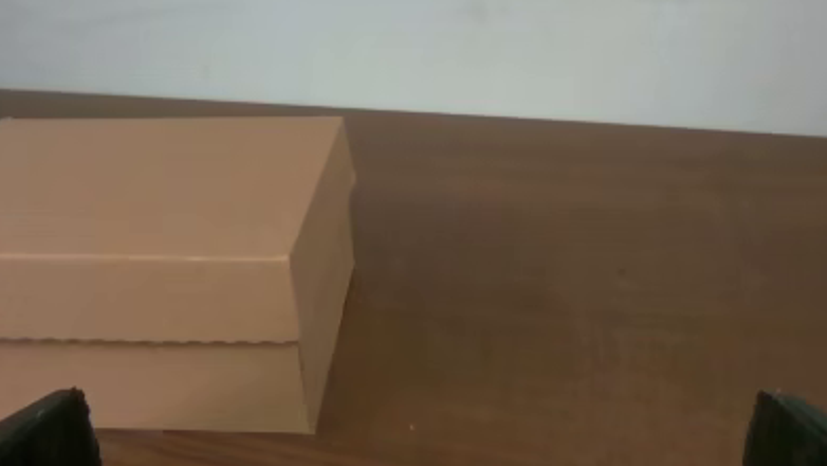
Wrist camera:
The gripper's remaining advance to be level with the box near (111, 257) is 15.4cm.
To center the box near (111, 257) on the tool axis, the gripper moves 12.3cm to the left and 6.8cm down.
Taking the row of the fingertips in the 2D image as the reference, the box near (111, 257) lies above it.
